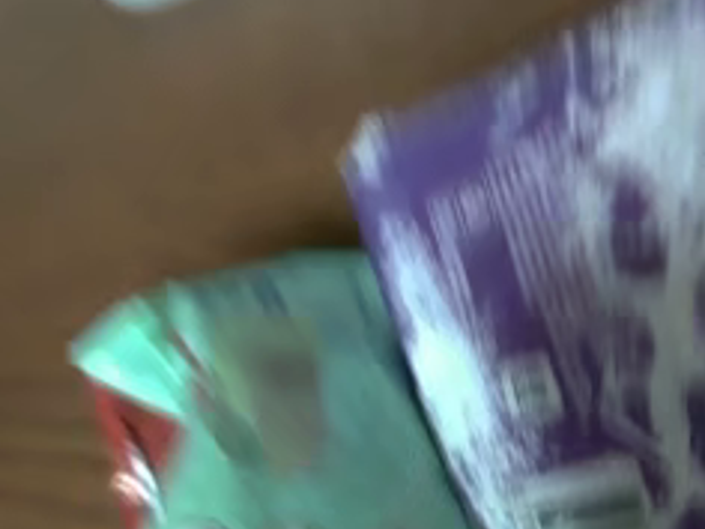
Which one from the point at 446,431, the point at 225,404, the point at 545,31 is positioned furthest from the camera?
the point at 545,31

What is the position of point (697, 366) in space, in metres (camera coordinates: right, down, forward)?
(0.045, 0.014, 0.144)

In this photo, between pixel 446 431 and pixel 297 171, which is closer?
pixel 446 431

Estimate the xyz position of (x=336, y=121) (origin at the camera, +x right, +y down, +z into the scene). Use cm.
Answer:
(-0.5, -3.7, 25.4)

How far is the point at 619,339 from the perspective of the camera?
0.492ft

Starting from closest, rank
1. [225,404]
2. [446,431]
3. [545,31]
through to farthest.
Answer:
[446,431] < [225,404] < [545,31]

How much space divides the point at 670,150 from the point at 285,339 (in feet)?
0.239

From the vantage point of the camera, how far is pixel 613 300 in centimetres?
15.2

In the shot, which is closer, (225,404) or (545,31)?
(225,404)

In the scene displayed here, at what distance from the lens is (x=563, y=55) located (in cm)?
17.2

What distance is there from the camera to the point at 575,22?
0.235 meters

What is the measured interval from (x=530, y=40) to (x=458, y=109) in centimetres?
6.8

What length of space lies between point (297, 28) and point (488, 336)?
0.449 ft

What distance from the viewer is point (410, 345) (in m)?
0.168

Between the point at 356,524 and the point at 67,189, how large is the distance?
0.167m

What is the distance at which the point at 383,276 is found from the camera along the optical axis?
0.175 meters

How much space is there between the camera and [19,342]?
0.278 meters

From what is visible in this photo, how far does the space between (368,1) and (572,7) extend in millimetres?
51

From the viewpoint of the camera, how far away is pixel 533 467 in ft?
0.496

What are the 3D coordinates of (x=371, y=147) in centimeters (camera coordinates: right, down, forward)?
(0.3, -2.1, 18.6)

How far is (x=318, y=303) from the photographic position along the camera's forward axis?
0.192m

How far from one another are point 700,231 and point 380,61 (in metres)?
0.123
